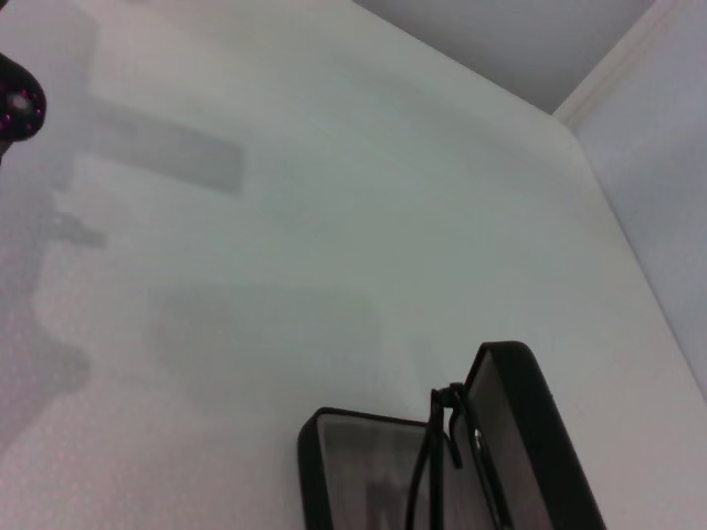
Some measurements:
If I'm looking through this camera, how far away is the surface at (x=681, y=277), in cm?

61.9

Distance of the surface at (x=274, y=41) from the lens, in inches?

20.4

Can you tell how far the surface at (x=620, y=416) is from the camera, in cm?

46.5

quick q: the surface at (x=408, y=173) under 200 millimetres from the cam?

No

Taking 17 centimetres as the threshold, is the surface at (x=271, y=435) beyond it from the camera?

Yes

